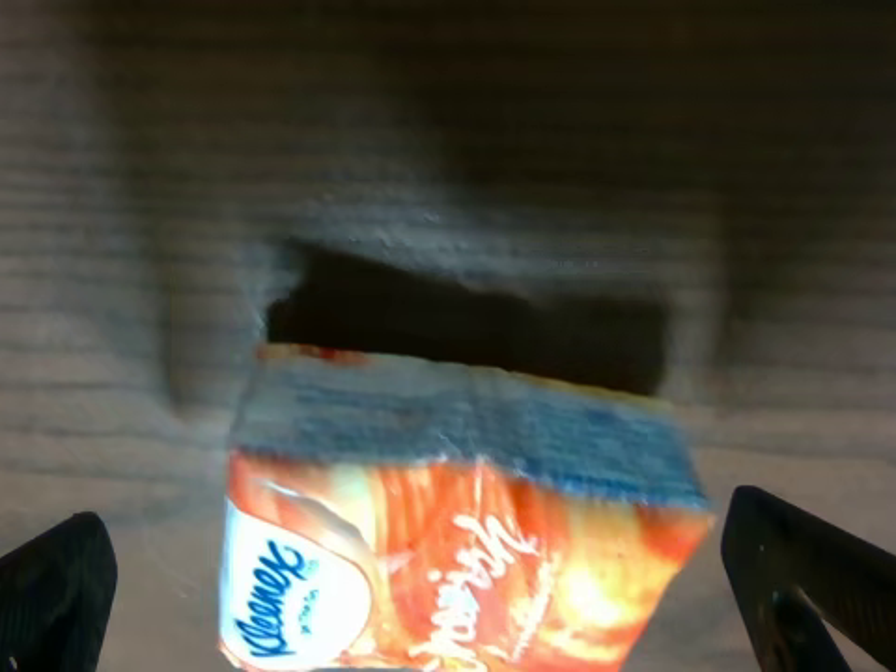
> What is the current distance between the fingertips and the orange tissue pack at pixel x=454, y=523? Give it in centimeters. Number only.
1.5
